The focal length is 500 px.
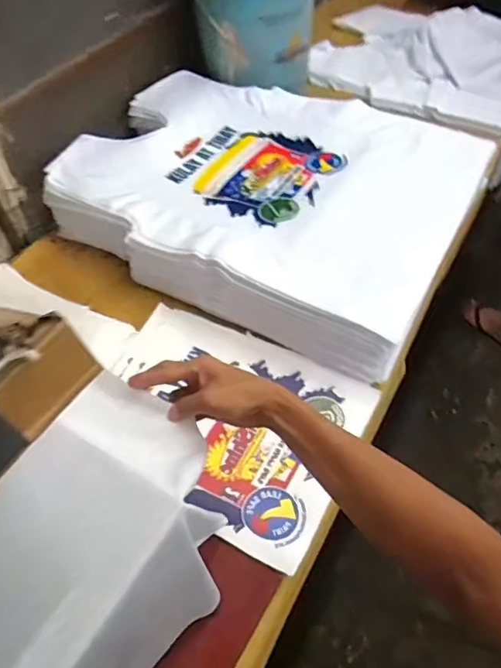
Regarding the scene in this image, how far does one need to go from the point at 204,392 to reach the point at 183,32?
1.044 metres

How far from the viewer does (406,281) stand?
83.1 centimetres

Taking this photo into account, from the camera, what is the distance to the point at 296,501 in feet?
2.257

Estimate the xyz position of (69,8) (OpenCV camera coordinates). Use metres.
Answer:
(-0.376, -0.674, 1.053)

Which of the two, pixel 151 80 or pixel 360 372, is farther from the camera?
pixel 151 80

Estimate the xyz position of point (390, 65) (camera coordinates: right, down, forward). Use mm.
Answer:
(394, -755, 1441)

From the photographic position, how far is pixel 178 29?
1191 mm

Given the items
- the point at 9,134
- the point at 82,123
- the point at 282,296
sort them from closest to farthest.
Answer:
1. the point at 282,296
2. the point at 9,134
3. the point at 82,123

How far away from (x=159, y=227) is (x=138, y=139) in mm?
297

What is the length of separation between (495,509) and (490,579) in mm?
1258

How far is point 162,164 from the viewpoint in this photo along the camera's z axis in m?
1.018

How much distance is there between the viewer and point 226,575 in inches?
24.43

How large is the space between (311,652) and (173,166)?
1.190 metres

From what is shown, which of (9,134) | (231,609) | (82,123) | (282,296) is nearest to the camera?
(231,609)

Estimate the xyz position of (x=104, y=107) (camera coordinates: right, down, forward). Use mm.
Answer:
(-319, -492, 1102)

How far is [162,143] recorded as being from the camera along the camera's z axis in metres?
1.061

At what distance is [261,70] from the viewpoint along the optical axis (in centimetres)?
119.6

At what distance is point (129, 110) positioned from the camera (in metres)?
1.150

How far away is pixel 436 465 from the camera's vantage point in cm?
154.1

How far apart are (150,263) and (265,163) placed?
331mm

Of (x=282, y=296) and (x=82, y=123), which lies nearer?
(x=282, y=296)

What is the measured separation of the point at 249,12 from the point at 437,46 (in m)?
0.584
